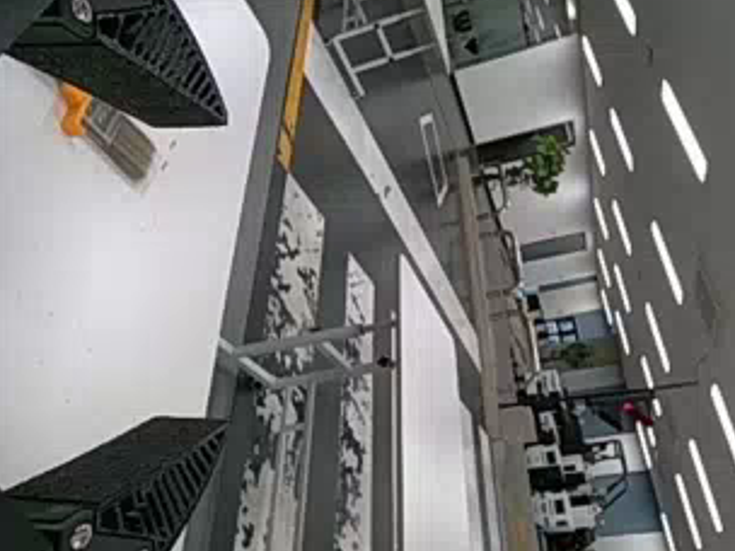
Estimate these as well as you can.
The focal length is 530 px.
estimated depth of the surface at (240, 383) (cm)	194
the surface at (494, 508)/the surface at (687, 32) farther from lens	surface at (494, 508)
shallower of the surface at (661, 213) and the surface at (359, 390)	surface at (359, 390)
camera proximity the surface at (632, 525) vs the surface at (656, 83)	surface at (656, 83)
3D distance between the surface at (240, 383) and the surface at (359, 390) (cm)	108
